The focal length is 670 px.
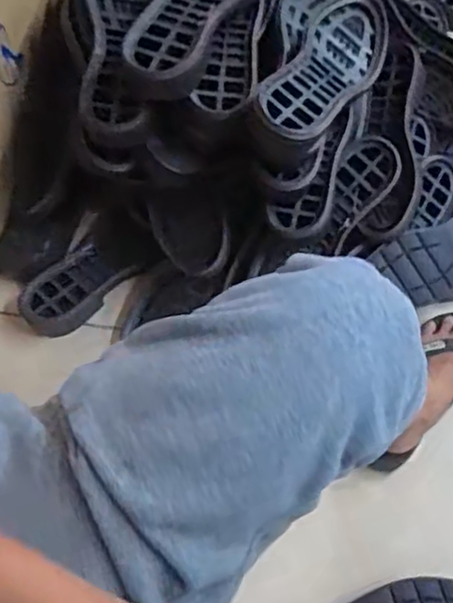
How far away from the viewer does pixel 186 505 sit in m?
0.344

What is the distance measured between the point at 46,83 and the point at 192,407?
731mm

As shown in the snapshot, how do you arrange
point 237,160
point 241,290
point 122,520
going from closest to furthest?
1. point 122,520
2. point 241,290
3. point 237,160

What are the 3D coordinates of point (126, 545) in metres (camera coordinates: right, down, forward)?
(-0.050, 0.125, 0.345)

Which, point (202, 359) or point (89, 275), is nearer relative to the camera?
point (202, 359)

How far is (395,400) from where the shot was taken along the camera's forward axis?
0.387 meters

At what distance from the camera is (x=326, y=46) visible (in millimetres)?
779

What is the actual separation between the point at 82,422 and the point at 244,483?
89 millimetres

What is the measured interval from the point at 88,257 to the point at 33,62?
27.1cm

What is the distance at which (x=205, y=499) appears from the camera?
1.132ft

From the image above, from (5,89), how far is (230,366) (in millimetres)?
661

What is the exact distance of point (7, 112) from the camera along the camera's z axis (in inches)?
35.57

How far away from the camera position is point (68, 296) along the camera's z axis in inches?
34.63

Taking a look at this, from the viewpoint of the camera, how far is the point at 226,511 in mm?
351

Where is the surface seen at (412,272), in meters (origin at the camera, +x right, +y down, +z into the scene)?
(0.234, -0.036, 0.820)

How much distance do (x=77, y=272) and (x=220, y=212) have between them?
0.198 metres

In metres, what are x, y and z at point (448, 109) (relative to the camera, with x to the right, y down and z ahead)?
(0.316, -0.271, 0.930)

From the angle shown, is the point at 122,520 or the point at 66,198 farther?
the point at 66,198

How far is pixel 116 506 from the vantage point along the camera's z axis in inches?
13.64

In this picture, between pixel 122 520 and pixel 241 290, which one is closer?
pixel 122 520

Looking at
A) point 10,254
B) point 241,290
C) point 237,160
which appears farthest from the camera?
point 10,254

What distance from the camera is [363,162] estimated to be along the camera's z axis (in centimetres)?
81.4

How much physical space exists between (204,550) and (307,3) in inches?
26.99
